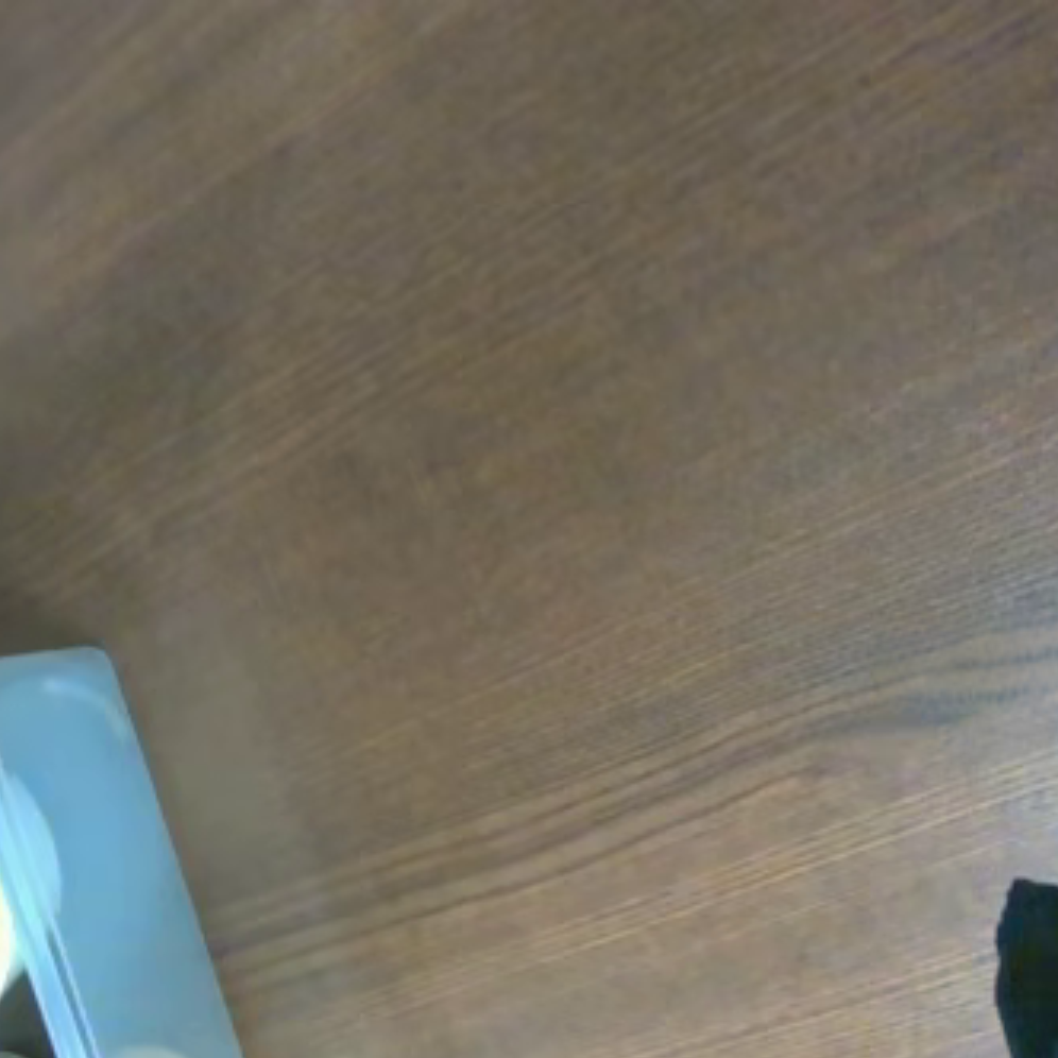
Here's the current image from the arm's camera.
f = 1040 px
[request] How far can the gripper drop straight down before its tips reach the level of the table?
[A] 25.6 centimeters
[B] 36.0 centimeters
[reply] A
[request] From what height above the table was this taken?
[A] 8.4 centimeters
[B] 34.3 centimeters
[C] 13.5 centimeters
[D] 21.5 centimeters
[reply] B
